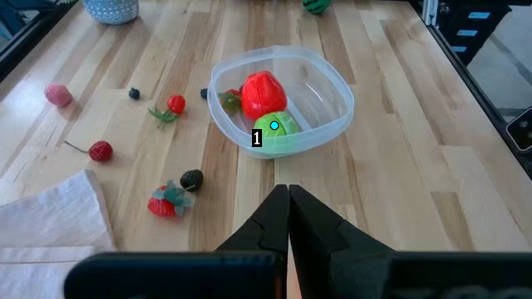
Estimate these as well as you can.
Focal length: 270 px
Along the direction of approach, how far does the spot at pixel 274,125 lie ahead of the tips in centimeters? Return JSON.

{"value_cm": 20}

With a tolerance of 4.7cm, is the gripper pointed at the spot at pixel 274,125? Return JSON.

{"value": true}

